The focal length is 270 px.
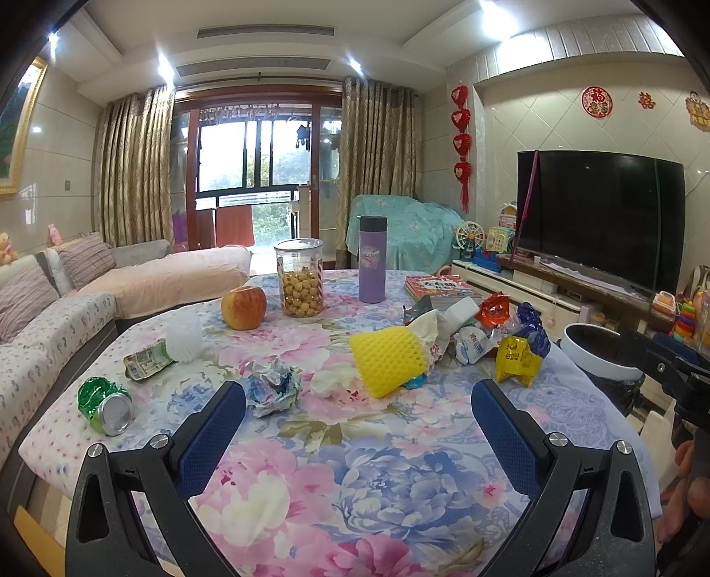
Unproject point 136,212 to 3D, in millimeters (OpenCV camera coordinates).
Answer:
(-1770, -710, 1603)

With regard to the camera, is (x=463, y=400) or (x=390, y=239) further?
(x=390, y=239)

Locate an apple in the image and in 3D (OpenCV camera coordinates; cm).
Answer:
(243,306), at (-20.6, 1.1, 47.3)

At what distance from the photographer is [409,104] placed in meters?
2.290

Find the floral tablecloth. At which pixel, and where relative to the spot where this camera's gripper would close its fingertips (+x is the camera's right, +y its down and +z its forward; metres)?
[364, 471], offset (0.007, 0.126, 0.097)

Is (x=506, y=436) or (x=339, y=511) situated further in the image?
(x=339, y=511)

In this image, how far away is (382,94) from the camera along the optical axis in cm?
215.9

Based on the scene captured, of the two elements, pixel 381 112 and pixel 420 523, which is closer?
pixel 420 523

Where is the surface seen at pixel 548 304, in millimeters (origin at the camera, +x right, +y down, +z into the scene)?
(1057, 20, 1265)

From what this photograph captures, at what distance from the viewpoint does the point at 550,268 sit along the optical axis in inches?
51.55

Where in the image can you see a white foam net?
(184,337)

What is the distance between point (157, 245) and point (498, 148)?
2.764 m

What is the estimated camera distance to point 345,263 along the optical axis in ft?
8.718

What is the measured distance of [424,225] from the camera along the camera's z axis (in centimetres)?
208.9

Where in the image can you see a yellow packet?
(517, 360)

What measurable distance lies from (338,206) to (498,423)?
8.498 feet

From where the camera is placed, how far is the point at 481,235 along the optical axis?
75.67 inches

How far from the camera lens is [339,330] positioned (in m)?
0.469

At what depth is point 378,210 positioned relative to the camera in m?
2.312

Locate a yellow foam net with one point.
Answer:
(388, 360)

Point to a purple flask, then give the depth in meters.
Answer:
(372, 260), 0.587 meters

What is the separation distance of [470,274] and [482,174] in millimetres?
864

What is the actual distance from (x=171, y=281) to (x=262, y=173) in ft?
7.881
